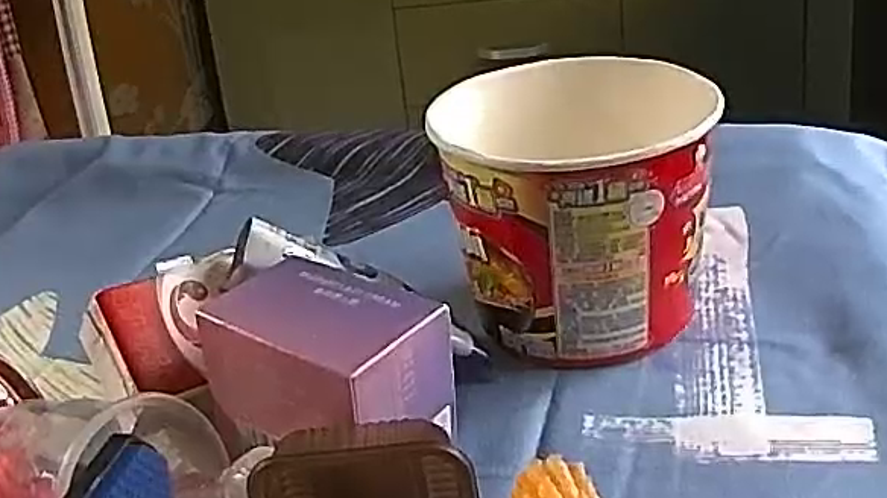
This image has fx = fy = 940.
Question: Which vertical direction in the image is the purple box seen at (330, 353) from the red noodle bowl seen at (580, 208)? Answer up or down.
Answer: down

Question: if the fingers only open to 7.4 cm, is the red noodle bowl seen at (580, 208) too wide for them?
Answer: Yes.

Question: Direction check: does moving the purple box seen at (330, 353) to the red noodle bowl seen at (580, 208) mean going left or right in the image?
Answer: right

